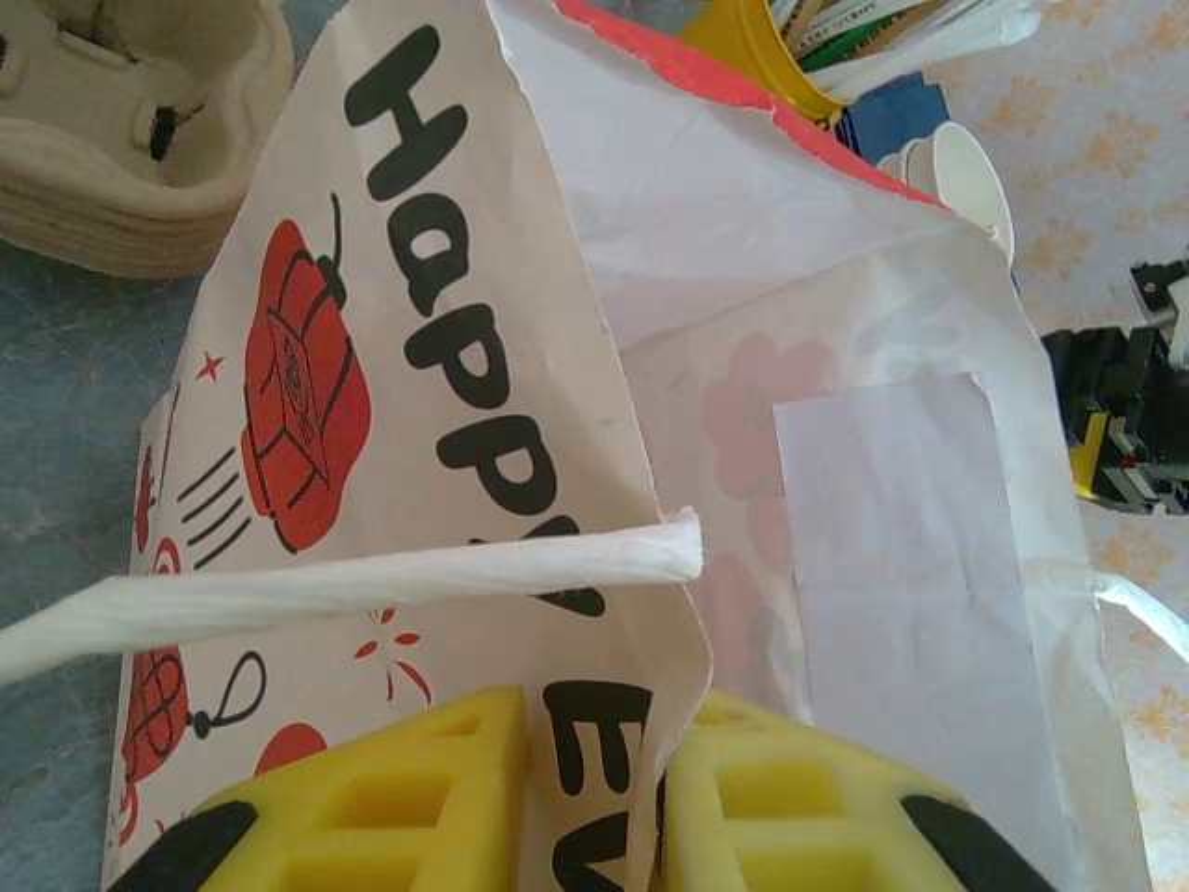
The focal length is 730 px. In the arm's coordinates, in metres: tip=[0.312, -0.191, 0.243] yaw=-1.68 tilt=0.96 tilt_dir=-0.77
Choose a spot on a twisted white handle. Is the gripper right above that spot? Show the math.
Twisted white handle: pixel (353, 580)
Where the gripper would land: (594, 718)
Error right in the image: about -0.036 m
Error up in the image: about 0.015 m
Image right, in the arm's axes = (cos(yaw), sin(yaw)) = (cos(-1.68), sin(-1.68)) = (-0.109, -0.994)
Image up, in the arm's axes = (-sin(yaw), cos(yaw)) = (0.994, -0.109)
Move = error right * image right + error up * image up = -0.036 * (-0.109, -0.994) + 0.015 * (0.994, -0.109) = (0.019, 0.034) m
Target = tip + move = (0.312, -0.191) + (0.019, 0.034) = (0.331, -0.157) m
Distance to move = sqrt(0.019^2 + 0.034^2) = 0.039 m
Lined up (within 0.02 m)? 0.039 >= 0.02, so no
